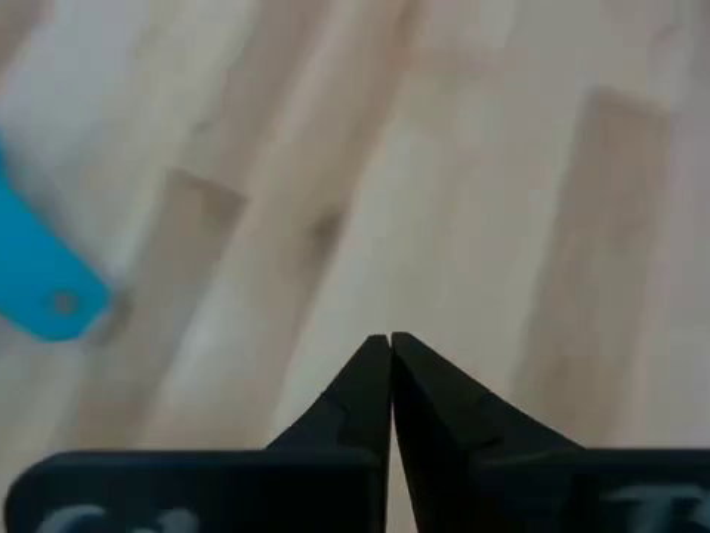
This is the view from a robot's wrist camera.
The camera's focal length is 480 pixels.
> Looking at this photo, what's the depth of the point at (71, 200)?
In camera coordinates, the point at (71, 200) has a depth of 20.8 centimeters.
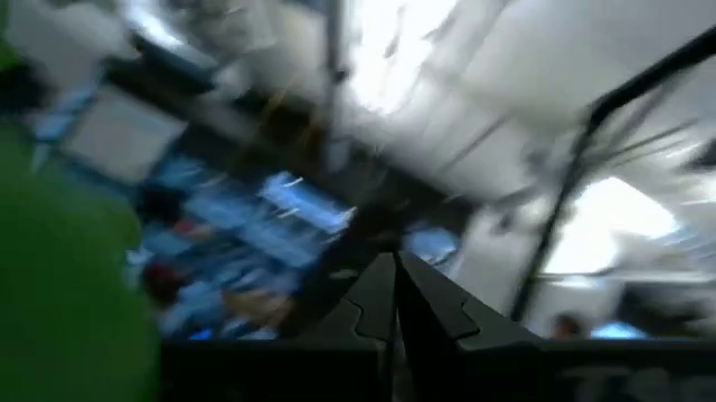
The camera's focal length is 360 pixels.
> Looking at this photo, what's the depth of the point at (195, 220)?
In camera coordinates, the point at (195, 220) has a depth of 339.1 centimeters.
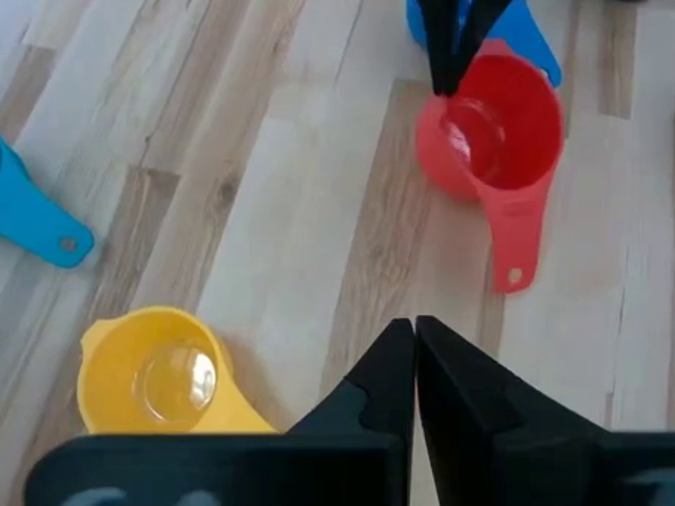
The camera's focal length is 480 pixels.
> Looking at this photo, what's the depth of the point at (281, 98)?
In camera coordinates, the point at (281, 98) has a depth of 36.6 centimeters.
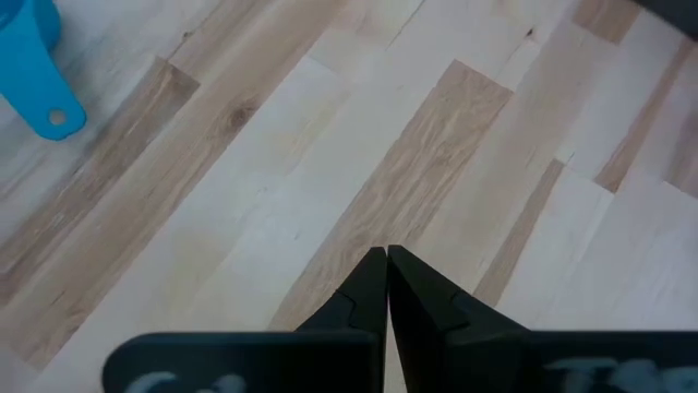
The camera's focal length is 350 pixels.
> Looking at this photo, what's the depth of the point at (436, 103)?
In camera coordinates, the point at (436, 103) has a depth of 23.6 centimeters.
